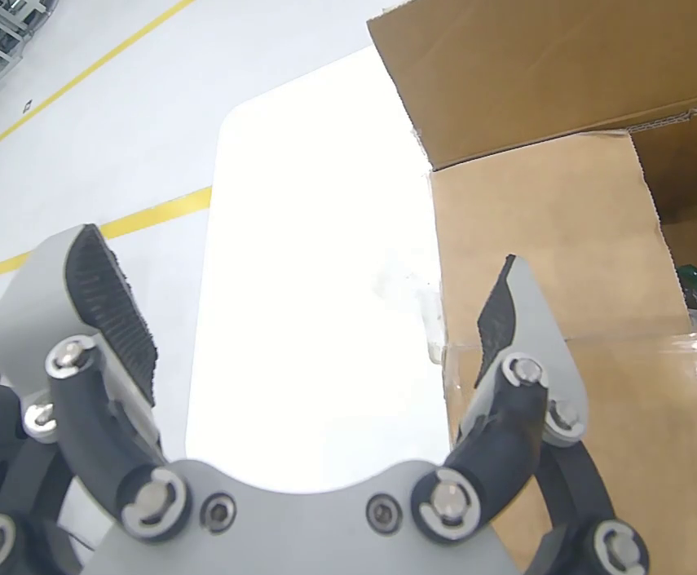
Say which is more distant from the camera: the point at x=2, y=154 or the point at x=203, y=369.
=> The point at x=2, y=154
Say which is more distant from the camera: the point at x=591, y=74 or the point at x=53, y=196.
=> The point at x=53, y=196
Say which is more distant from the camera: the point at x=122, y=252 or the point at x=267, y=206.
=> The point at x=122, y=252
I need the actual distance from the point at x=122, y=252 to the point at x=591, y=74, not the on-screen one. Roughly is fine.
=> About 77in
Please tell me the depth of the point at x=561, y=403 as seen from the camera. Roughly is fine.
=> About 4in
